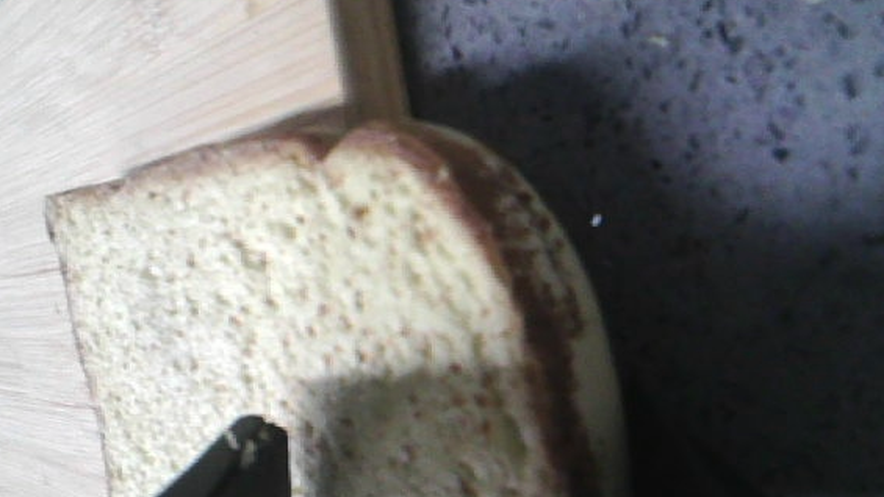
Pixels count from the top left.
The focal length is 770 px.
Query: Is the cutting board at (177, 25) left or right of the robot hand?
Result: left
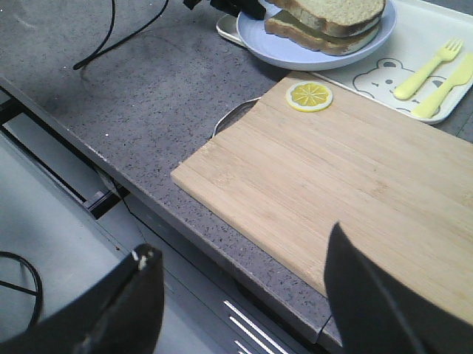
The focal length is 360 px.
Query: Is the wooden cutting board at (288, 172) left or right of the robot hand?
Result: right
